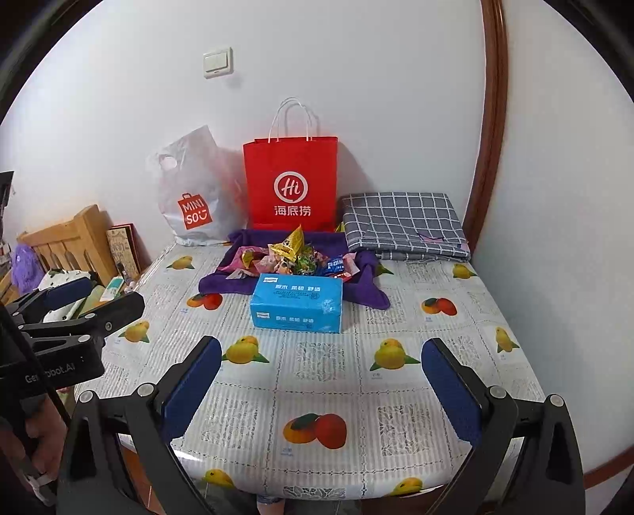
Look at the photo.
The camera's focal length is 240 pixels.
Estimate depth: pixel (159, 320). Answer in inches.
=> 16.3 in.
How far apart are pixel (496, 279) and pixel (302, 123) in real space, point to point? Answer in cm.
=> 73.8 cm.
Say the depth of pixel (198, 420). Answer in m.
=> 0.267 m.
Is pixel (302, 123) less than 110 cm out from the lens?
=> Yes.
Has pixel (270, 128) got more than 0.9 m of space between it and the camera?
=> No.
